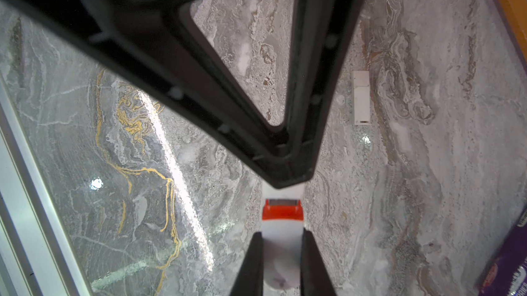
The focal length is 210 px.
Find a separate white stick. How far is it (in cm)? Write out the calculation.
Location: (362, 97)
Edges: (361, 71), (362, 124)
Span in pixels = √((362 - 361)² + (124 - 71)²) = 53 px
Real span ≈ 5.5 cm
Distance = focal length · real span / span in pixels = 210 · 5.5 / 53 = 21.8 cm
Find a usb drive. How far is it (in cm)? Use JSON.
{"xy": [282, 249], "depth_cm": 7.9}
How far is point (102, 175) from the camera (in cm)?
21.2
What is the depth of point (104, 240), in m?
0.211
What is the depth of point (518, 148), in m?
0.249
